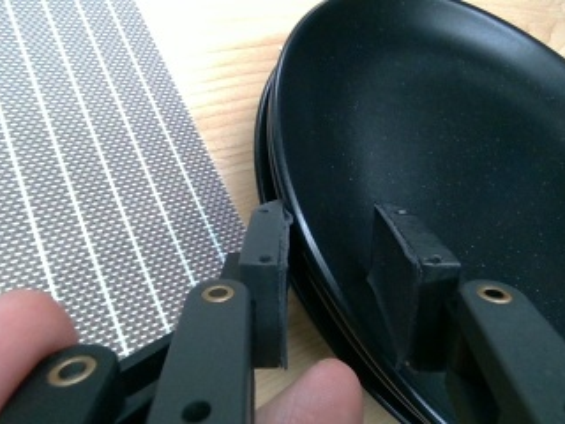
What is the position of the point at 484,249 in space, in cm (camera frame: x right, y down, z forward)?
(8.6, 1.6, 15.8)

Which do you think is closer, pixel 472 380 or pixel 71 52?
pixel 472 380

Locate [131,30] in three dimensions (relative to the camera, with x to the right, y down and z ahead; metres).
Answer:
(-0.067, -0.080, 0.170)

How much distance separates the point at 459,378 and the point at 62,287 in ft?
0.354

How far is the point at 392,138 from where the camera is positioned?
0.171m

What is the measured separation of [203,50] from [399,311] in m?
0.152

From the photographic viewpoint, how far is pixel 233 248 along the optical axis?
0.138 meters

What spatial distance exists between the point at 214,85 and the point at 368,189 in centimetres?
8.3

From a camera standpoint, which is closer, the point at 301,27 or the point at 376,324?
the point at 376,324

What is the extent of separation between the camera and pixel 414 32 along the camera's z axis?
0.189 meters

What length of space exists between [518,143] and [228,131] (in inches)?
5.86

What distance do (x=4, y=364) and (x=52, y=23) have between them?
0.503 ft

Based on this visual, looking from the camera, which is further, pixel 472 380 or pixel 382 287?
pixel 382 287

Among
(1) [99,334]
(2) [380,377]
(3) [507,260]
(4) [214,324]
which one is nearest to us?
(4) [214,324]

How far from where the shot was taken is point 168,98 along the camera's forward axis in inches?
6.29

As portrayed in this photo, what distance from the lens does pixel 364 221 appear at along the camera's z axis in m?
0.135

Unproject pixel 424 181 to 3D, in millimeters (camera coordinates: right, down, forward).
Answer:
(63, -14, 167)

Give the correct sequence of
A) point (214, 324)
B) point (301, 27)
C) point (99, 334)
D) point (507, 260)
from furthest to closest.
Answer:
point (507, 260), point (301, 27), point (99, 334), point (214, 324)

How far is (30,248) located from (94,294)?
0.024 metres

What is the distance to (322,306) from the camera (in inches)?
3.69

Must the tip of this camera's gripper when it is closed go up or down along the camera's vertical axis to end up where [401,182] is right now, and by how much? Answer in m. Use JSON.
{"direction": "up", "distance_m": 0.019}

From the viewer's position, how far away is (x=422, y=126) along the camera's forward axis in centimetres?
18.0

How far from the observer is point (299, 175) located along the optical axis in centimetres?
11.9

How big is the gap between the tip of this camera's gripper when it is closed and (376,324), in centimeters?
2.9

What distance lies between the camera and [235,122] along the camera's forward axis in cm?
16.6

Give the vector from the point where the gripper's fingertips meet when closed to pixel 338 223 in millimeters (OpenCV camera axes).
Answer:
(3, -3, 10)

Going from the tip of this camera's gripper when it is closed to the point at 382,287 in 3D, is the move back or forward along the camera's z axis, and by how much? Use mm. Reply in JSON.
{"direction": "back", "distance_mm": 19}
